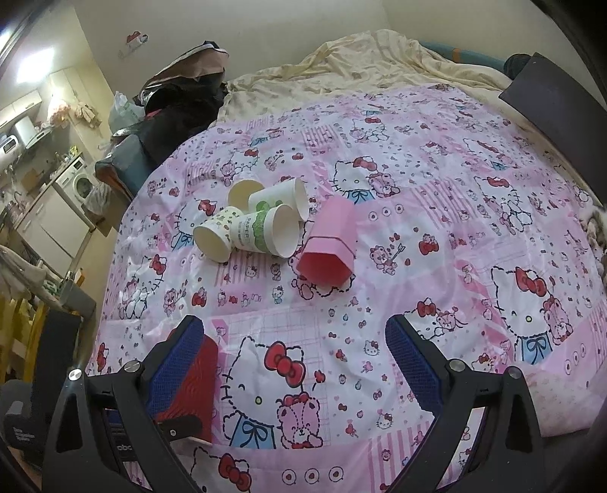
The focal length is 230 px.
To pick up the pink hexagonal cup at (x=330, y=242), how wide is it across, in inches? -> Around 2.3 inches, I'd say.
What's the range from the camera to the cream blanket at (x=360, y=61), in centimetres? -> Somewhere near 94.9 centimetres.
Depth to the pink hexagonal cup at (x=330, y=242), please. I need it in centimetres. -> 25.8 centimetres from the camera.
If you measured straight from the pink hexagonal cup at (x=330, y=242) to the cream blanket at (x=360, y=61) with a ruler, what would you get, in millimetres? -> approx 1313 millimetres
